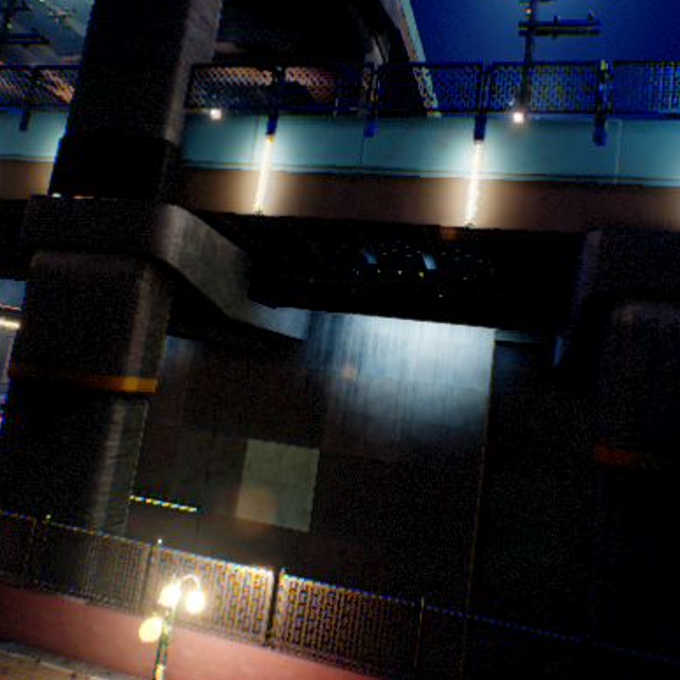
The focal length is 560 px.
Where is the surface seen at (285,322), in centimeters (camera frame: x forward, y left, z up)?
(2023, 186, 70)

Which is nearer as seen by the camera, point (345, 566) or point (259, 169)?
point (259, 169)

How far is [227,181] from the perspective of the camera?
14.0 metres

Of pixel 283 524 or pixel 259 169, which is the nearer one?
pixel 259 169

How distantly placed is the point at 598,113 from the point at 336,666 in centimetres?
1183

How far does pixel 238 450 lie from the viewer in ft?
74.9

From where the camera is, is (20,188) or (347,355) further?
(347,355)

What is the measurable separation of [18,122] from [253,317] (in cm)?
839

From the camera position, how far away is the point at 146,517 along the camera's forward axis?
934 inches

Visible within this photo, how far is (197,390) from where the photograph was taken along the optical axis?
23.6 m

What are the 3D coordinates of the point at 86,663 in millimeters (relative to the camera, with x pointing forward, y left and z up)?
(10975, 4502, -5789)

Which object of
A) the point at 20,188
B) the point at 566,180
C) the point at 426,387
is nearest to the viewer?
the point at 566,180

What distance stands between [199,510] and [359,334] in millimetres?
9334

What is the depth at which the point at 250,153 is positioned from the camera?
45.5ft

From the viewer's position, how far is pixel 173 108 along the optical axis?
46.2 ft

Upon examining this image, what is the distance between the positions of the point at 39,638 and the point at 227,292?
8815mm

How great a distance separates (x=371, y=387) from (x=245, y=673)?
12311 mm

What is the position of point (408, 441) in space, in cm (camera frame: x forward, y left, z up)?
(2075, -259, -368)

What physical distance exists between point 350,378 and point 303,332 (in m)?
2.53

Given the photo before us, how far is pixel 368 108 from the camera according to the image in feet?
42.2

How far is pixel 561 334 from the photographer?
16162 millimetres

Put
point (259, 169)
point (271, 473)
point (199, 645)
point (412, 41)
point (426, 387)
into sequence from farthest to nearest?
1. point (412, 41)
2. point (271, 473)
3. point (426, 387)
4. point (259, 169)
5. point (199, 645)

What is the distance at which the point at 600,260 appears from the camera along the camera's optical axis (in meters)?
10.4
